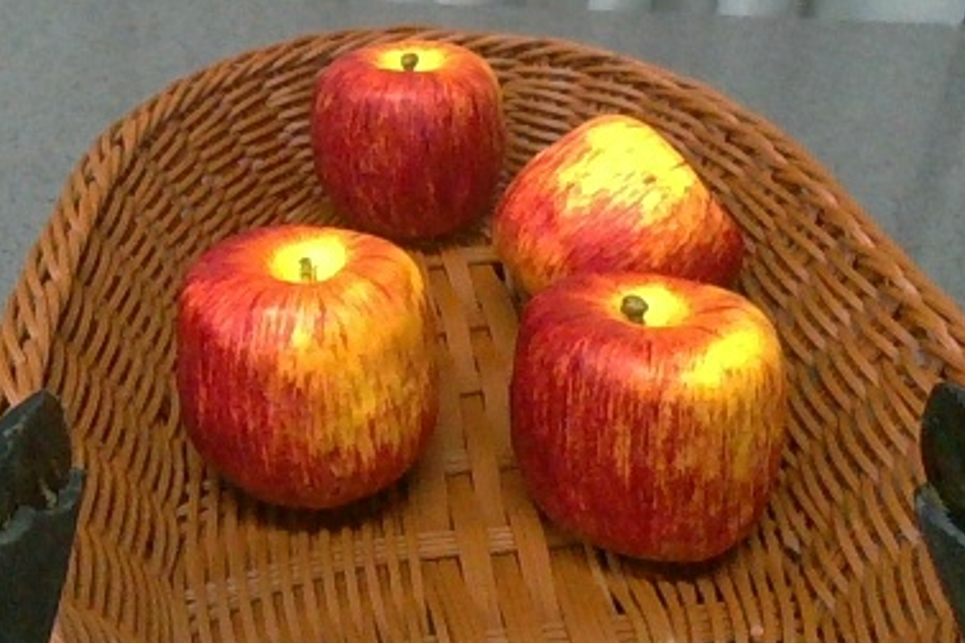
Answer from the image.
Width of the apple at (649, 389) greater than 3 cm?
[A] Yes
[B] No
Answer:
[A] Yes
